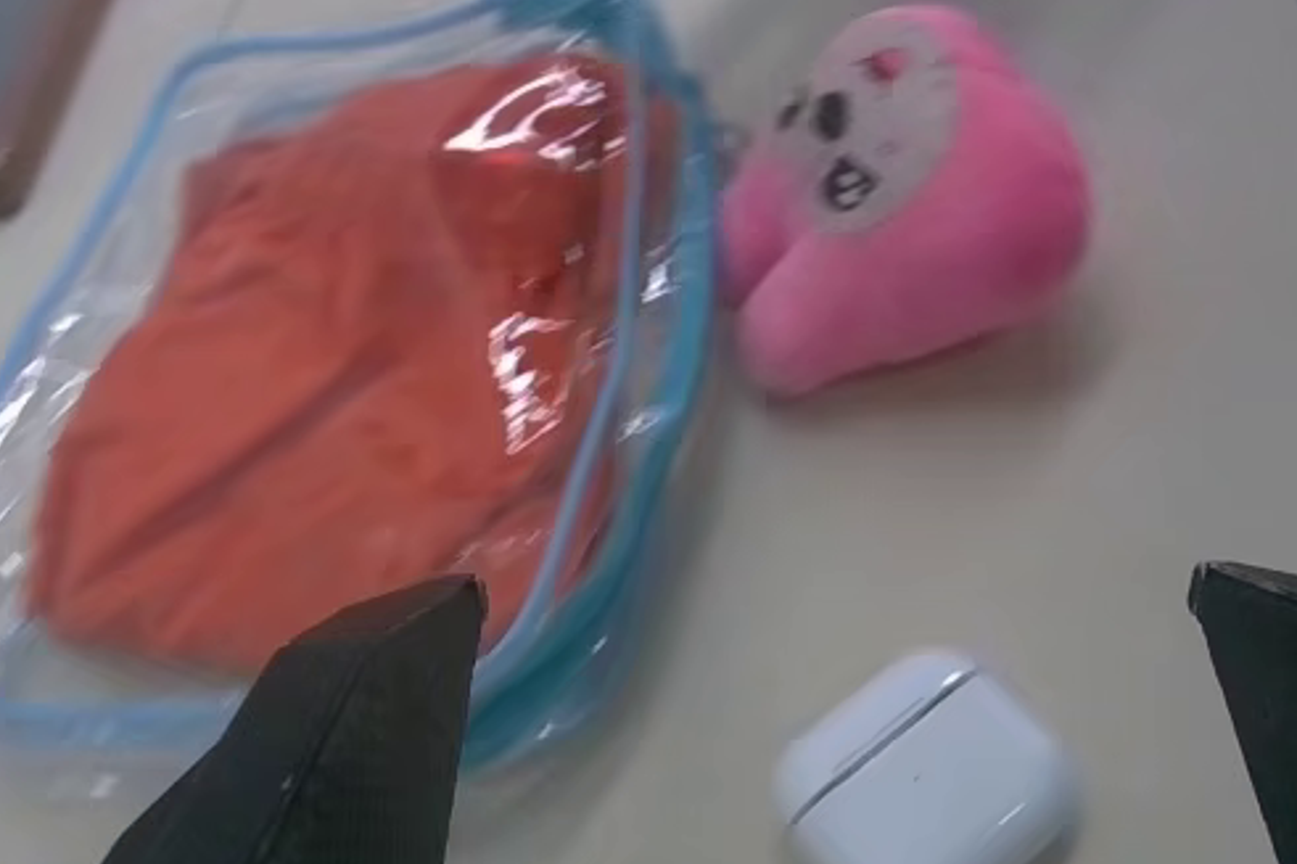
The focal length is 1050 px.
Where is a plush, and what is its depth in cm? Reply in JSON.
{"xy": [902, 223], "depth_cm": 23.4}
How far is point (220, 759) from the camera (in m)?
0.066
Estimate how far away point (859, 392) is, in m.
0.264
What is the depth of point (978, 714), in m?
0.208
